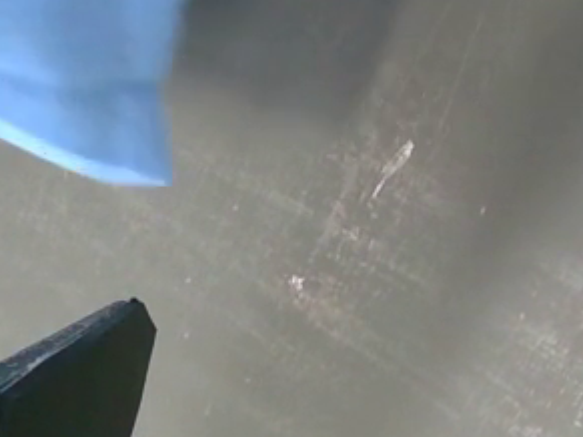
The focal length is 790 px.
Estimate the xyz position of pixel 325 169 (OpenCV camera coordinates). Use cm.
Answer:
(1.4, -1.9, 31.0)

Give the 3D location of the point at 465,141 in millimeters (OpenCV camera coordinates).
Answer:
(66, -29, 292)

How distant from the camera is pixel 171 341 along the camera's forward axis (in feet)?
1.118

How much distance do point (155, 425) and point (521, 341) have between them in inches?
6.33

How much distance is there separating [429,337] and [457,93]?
0.315 feet

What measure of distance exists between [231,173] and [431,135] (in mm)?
83

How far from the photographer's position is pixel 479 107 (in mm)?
289

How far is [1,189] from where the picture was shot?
357 millimetres

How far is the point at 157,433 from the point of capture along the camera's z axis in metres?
0.348

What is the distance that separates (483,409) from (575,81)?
0.433 feet

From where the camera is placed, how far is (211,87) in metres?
0.320

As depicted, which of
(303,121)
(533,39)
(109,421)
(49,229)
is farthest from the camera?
(49,229)

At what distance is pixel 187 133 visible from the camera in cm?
32.6

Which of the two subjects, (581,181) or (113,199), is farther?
(113,199)

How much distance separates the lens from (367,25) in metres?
0.297

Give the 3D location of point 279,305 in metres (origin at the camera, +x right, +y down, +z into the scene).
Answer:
(-0.004, 0.035, 0.324)

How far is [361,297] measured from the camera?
1.028 ft

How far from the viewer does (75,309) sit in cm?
35.4

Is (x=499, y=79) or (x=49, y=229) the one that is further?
(x=49, y=229)

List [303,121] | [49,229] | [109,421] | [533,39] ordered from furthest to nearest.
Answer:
[49,229], [303,121], [533,39], [109,421]

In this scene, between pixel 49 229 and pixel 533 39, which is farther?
pixel 49 229

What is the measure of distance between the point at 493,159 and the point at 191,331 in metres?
0.144
